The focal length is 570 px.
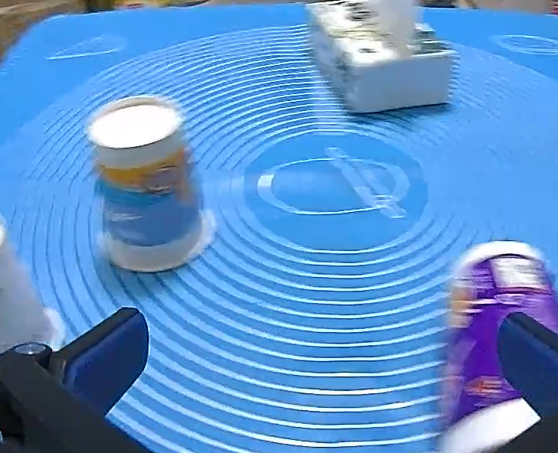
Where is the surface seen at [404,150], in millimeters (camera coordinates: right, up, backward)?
(94, 57, -421)

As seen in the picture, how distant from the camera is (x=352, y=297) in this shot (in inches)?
12.55

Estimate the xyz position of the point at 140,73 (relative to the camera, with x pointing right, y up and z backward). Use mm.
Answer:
(-134, 144, -524)

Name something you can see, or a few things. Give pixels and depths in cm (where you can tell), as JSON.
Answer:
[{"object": "blue mat", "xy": [325, 292], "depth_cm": 32.2}, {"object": "purple cup", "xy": [476, 337]}]

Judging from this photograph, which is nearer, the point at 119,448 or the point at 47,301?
the point at 119,448

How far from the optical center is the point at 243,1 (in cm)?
190.9

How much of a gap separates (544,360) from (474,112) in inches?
15.32

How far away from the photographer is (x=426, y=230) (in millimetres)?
357

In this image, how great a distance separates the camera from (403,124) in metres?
0.449

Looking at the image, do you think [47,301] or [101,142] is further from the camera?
[47,301]

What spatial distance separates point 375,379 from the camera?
0.278 metres

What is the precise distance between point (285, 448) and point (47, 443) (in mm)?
197

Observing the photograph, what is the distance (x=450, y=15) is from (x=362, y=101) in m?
0.265

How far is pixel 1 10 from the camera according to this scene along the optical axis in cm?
94.9

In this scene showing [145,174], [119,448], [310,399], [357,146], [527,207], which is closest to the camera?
[119,448]

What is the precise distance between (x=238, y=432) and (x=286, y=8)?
52.0cm

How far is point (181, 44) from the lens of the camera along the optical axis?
56.9 centimetres

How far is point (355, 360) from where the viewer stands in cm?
28.7
